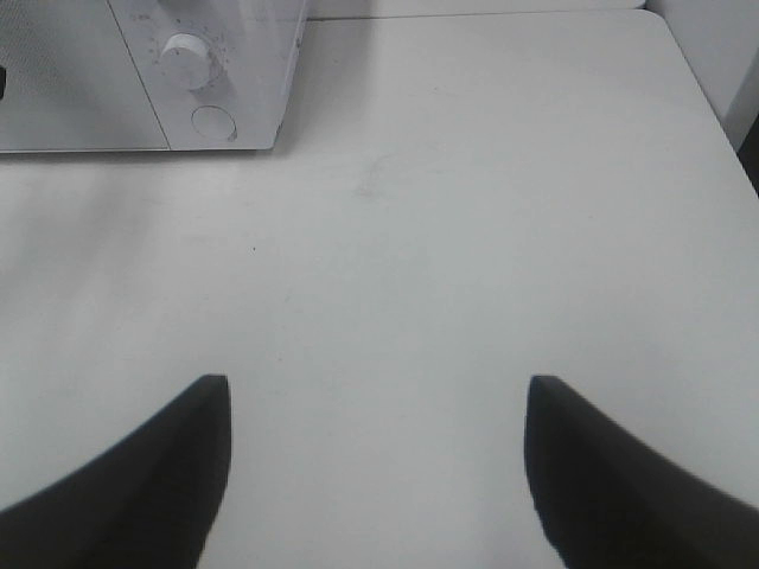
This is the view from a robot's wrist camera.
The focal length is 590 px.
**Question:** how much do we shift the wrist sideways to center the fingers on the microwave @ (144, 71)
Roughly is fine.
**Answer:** left: 18 centimetres

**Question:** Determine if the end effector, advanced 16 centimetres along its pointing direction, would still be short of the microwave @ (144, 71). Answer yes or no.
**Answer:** yes

